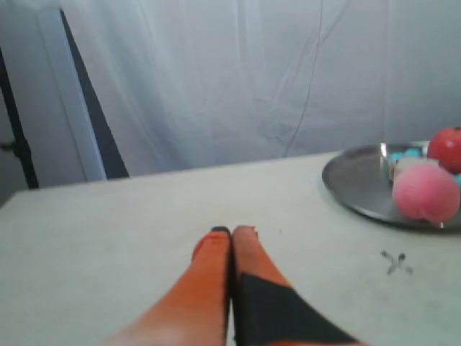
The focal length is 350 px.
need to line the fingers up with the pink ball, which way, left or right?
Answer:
Right.
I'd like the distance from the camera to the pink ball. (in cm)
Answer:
44.3 cm.
